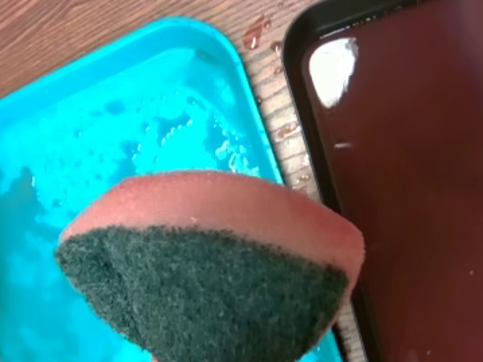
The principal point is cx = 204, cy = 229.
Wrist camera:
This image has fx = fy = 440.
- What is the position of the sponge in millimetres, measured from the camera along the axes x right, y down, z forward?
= (0, 5, 71)
